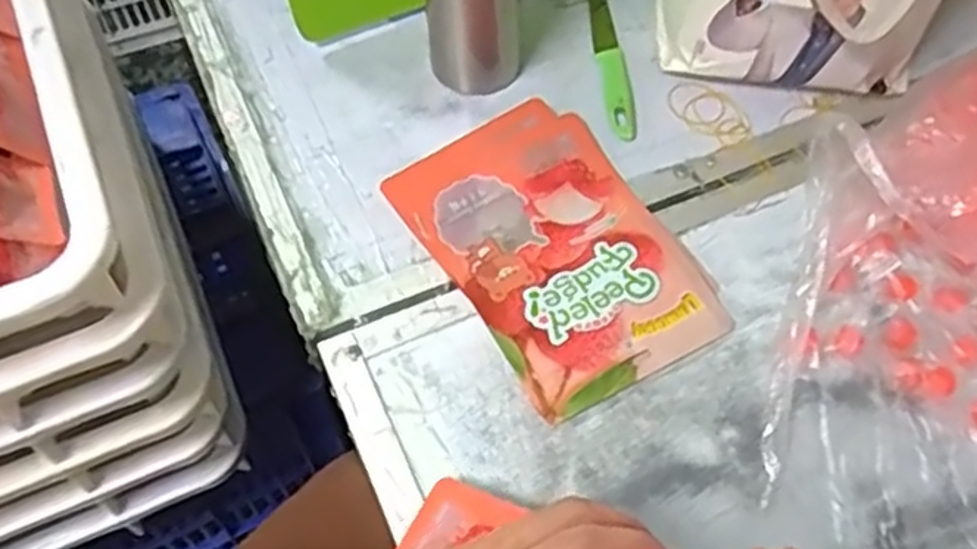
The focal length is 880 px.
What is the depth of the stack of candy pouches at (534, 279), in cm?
65.5
